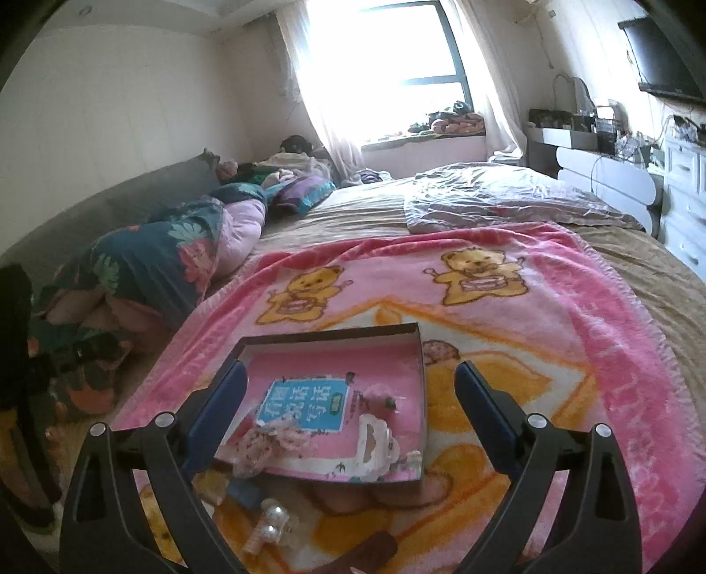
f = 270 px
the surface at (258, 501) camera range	20.3 cm.
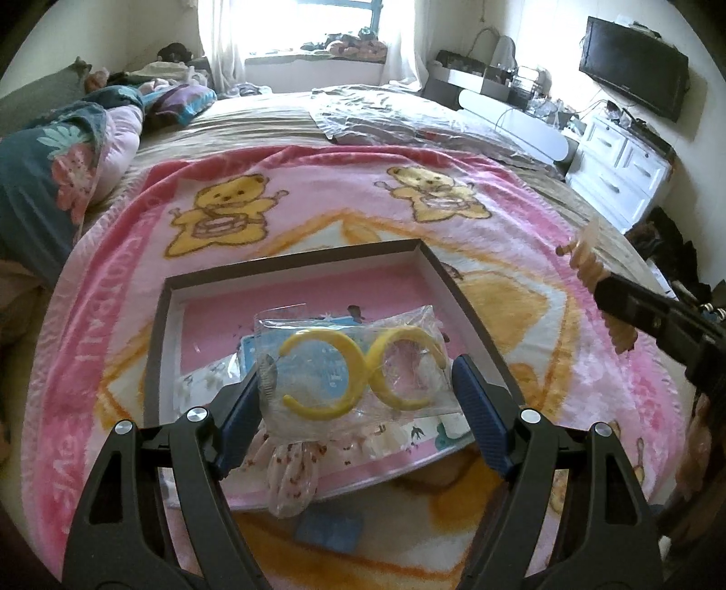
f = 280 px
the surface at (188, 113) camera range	79.4 cm.
